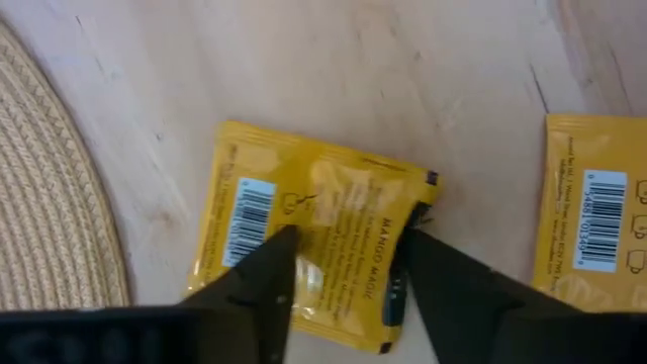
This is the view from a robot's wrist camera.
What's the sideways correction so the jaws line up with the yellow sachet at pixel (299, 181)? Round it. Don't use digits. left two centimetres
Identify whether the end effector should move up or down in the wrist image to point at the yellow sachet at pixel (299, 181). up
